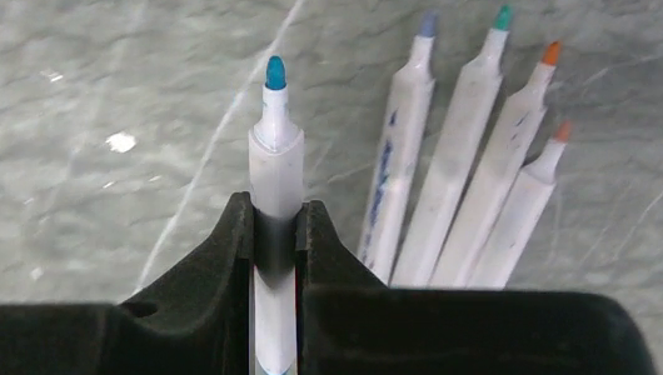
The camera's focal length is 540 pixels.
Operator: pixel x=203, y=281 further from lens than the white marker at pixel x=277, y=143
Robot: no
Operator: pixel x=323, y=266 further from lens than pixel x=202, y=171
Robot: no
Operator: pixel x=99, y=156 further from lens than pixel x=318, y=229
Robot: yes
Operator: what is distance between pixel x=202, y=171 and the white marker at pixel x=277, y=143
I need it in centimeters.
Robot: ~7.2 cm
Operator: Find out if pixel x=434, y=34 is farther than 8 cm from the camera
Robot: yes
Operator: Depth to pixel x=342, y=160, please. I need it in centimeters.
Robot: ~18.5 cm
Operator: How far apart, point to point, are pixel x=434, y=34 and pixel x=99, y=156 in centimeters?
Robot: ~11.8 cm
